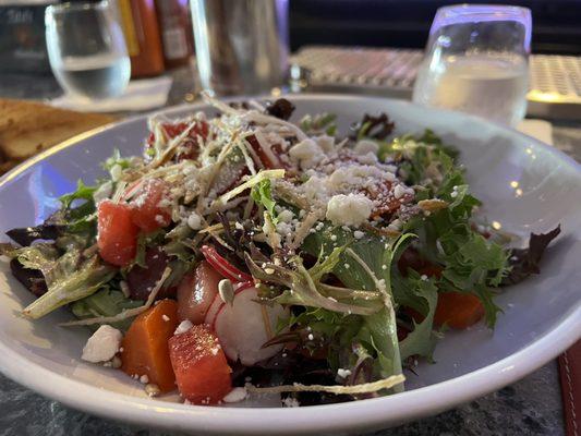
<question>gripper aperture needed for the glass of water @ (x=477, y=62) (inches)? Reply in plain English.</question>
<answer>The real width of the glass of water @ (x=477, y=62) is roughly 3.0 inches.</answer>
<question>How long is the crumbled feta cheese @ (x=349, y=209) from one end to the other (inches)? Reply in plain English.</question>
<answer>The estimate for the length of the crumbled feta cheese @ (x=349, y=209) is 0.8 inches.</answer>
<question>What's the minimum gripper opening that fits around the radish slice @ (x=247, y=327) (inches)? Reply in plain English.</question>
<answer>Measured across, the radish slice @ (x=247, y=327) comes to 1.3 inches.</answer>
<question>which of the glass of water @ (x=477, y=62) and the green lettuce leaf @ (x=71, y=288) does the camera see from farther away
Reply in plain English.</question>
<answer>For the glass of water @ (x=477, y=62) versus the green lettuce leaf @ (x=71, y=288), the deeper object is the glass of water.</answer>
